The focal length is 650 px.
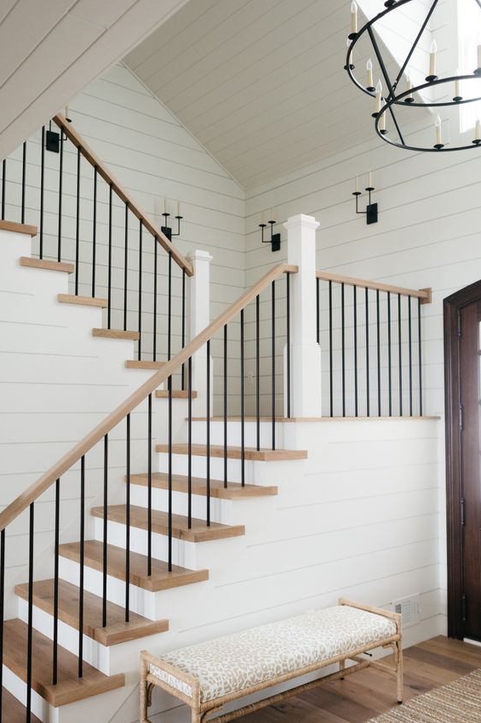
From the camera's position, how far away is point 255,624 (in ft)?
10.7

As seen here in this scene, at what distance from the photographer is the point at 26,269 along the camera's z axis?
12.2 ft

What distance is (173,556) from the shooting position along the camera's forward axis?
3134 mm

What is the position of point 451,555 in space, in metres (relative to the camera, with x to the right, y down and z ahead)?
(1.38, 1.27, 4.18)

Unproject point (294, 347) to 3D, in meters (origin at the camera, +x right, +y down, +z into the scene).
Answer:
(0.31, -0.08, 3.67)

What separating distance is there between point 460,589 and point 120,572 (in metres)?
2.31

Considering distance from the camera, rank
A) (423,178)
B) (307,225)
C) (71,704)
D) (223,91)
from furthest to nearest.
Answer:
(223,91), (423,178), (307,225), (71,704)

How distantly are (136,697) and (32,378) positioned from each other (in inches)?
70.7

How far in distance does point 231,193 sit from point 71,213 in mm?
1724

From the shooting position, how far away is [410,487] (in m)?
4.15

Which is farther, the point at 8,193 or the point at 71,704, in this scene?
the point at 8,193

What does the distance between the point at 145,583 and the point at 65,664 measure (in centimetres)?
48

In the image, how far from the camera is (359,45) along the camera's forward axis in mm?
4459

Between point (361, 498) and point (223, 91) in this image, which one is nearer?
point (361, 498)

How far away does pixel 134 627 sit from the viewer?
2.77m

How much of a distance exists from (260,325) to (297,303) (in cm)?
223

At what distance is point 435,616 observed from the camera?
4224 millimetres

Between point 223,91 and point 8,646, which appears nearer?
point 8,646

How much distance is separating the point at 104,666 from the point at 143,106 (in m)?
4.50

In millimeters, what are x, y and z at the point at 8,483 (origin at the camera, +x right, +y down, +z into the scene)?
(-1280, 675, 3605)

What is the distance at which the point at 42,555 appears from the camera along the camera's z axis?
3720 mm

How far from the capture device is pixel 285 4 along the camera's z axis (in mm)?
4492

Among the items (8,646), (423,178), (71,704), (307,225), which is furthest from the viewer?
(423,178)
